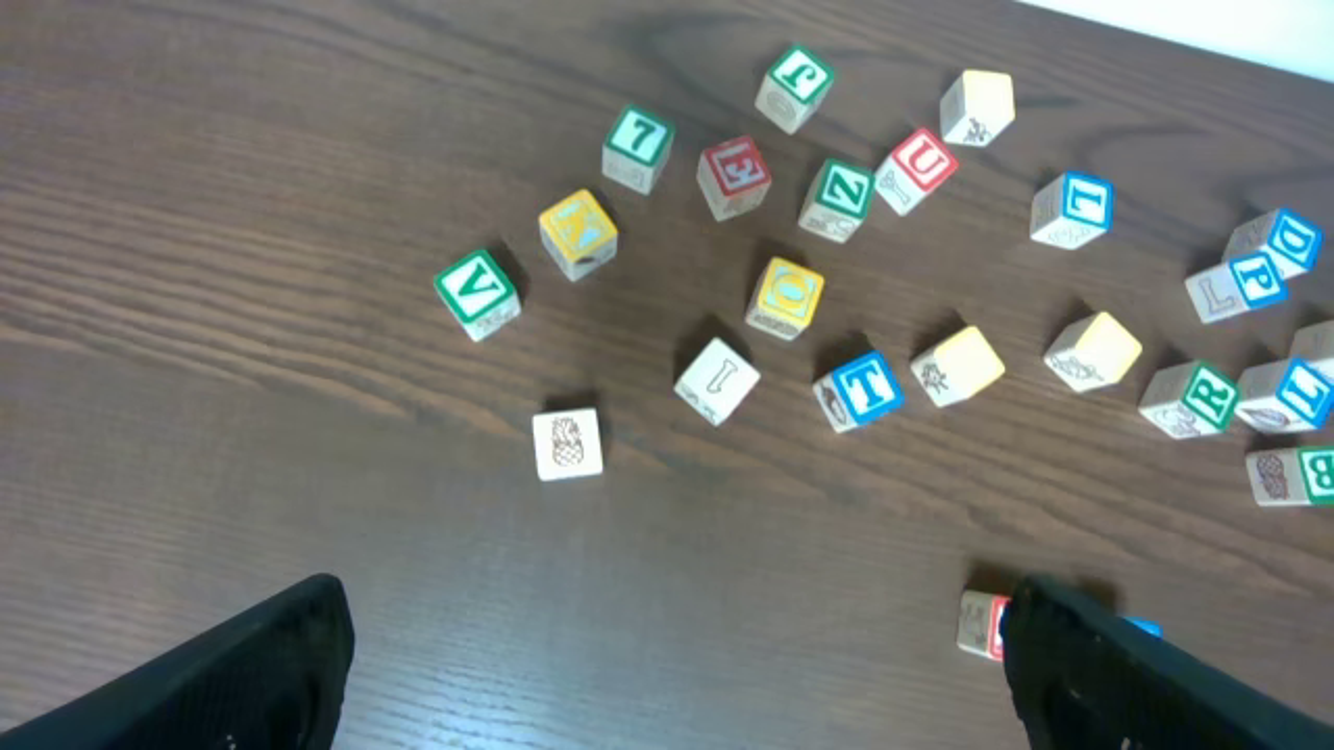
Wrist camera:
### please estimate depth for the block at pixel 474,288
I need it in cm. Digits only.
33.2

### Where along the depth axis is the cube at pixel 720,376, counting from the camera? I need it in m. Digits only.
0.338

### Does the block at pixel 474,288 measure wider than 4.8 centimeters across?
No

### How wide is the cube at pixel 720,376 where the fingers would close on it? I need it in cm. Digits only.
2.9

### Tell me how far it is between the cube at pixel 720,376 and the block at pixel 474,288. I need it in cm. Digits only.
12.8

